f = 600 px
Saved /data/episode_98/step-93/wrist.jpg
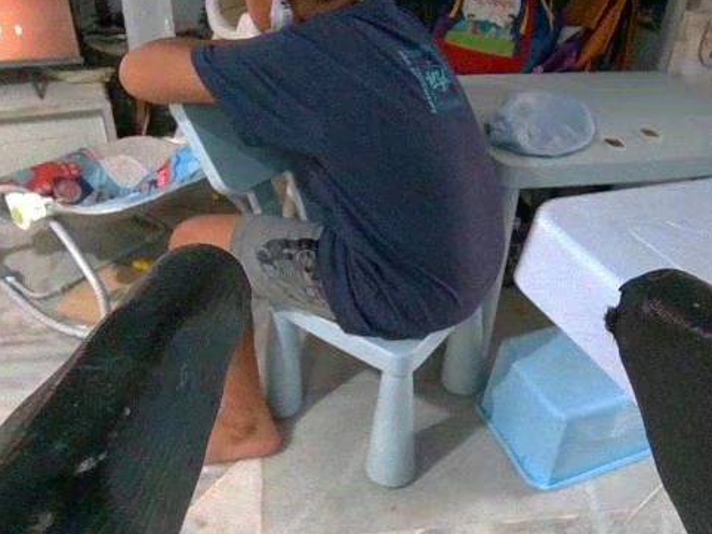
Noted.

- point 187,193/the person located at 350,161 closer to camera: The person located at 350,161.
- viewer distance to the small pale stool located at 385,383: 905 mm.
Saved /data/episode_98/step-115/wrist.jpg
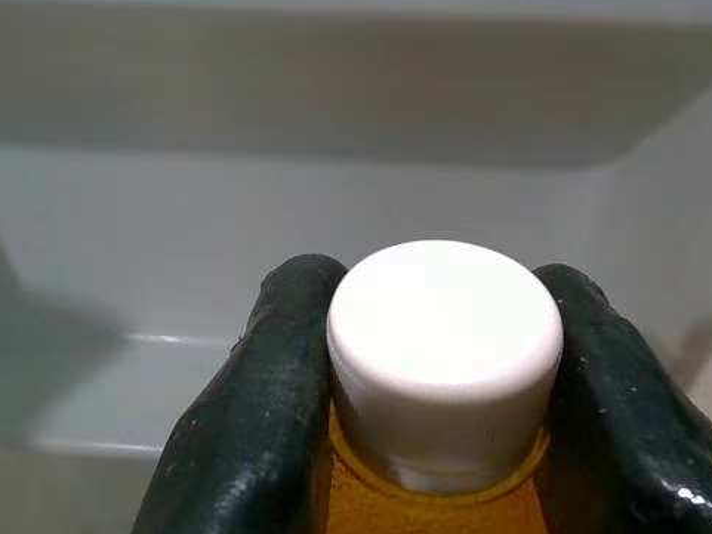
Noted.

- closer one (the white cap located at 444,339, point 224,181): The white cap located at 444,339.
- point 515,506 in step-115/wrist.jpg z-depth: 76 mm.
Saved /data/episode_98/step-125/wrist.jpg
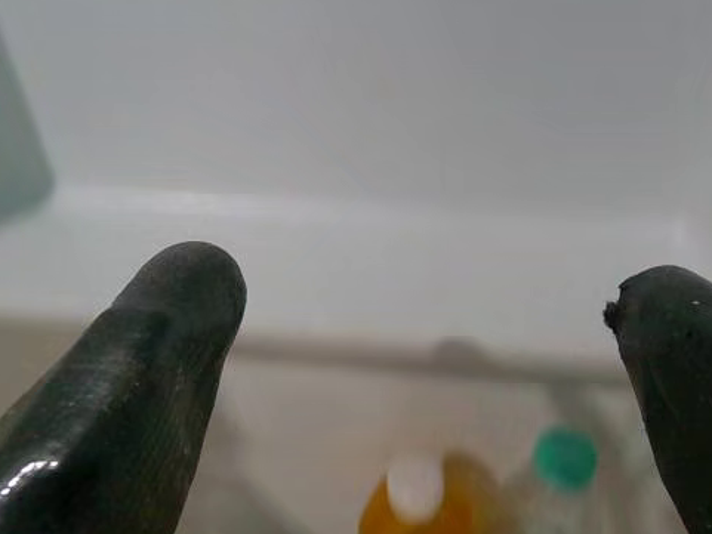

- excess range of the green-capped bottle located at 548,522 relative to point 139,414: 228 mm.
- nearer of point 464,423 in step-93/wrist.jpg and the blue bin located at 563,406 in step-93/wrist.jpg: The blue bin located at 563,406 in step-93/wrist.jpg.
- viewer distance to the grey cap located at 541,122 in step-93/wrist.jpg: 1076 mm.
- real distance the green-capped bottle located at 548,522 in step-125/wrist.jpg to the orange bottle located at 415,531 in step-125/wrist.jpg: 66 mm.
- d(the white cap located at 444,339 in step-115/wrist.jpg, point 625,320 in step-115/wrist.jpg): 25 mm.
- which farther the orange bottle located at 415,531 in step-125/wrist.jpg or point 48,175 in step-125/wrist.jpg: The orange bottle located at 415,531 in step-125/wrist.jpg.
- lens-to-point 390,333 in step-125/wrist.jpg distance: 190 mm.
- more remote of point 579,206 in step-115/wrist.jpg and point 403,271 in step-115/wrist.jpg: Point 579,206 in step-115/wrist.jpg.
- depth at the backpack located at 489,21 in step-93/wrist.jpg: 1484 mm.
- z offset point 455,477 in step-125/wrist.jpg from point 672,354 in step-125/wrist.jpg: 217 mm.
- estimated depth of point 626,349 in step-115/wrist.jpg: 68 mm.
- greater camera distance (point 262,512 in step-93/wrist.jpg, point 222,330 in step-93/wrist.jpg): Point 262,512 in step-93/wrist.jpg.
